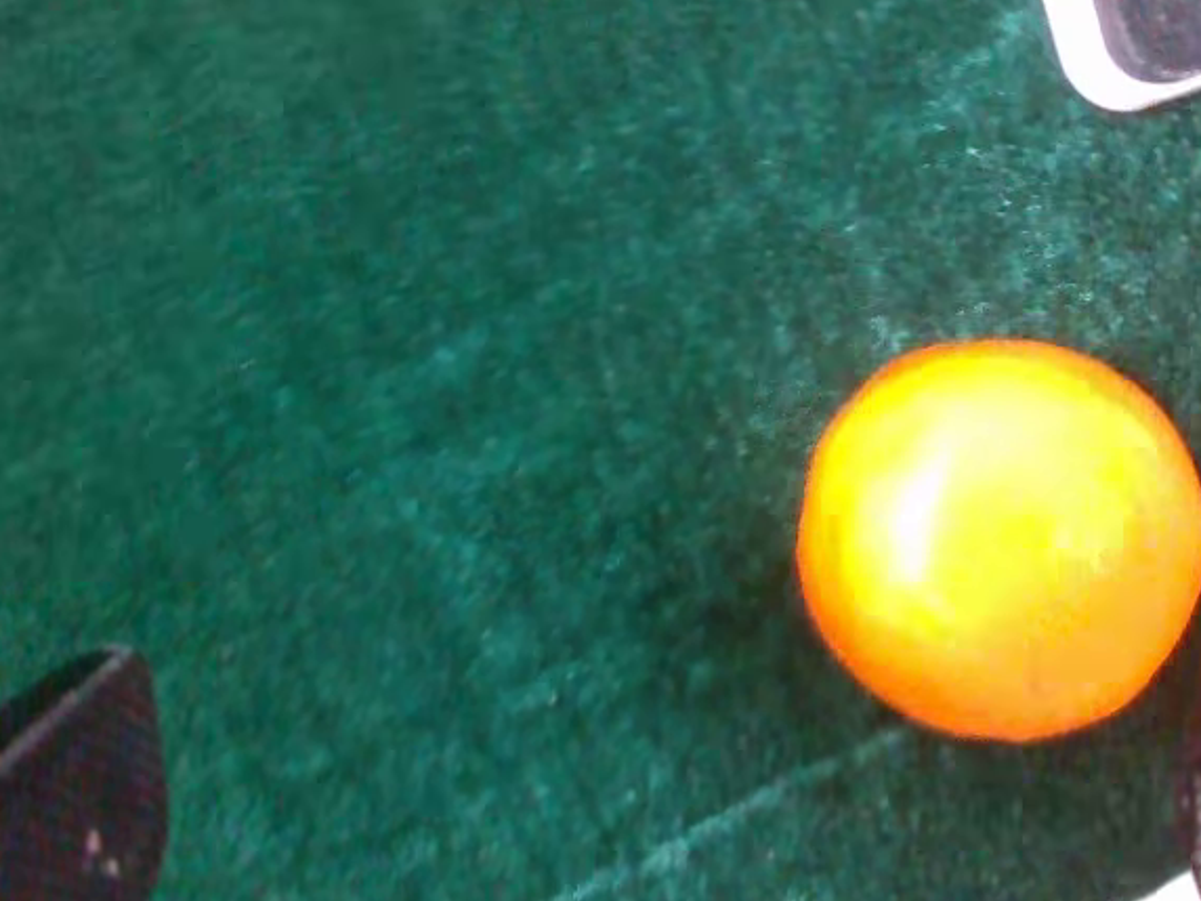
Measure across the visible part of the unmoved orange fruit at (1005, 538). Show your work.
True size ≈ 7.2 cm
Edges: (1005, 341), (1005, 740)
Size in pixels = 740 - 341 = 399 px
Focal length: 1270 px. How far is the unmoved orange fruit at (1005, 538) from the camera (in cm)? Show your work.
Depth = focal length × true size / size in pixels = 1270 × 7.2 / 399 = 22.9 cm
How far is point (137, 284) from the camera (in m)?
0.264
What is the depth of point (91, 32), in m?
0.260
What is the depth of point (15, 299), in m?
0.262
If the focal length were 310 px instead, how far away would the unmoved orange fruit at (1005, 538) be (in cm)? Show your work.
Depth = focal length × true size / size in pixels = 310 × 7.2 / 399 = 5.6 cm
